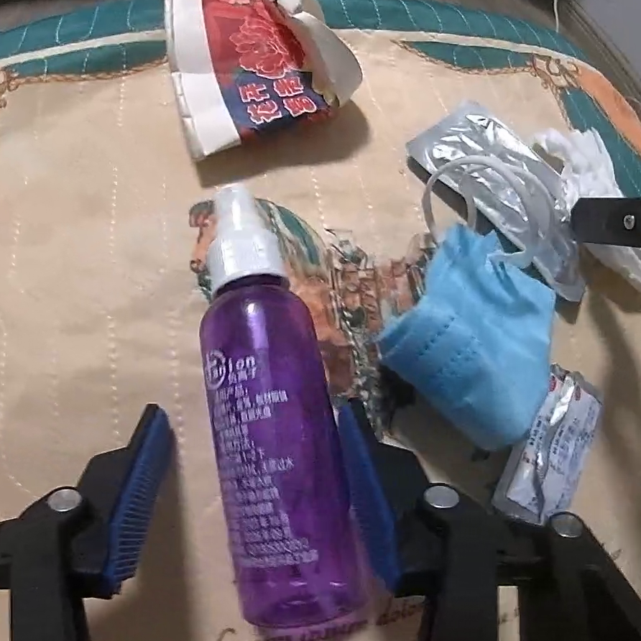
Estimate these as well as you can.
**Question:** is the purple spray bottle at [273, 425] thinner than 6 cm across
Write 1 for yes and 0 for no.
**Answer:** 1

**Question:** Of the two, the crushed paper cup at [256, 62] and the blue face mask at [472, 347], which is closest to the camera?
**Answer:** It's the blue face mask.

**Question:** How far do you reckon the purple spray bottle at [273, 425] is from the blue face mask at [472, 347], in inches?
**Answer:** I get 2.0 in.

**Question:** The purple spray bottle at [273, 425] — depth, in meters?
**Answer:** Estimated at 0.100 m.

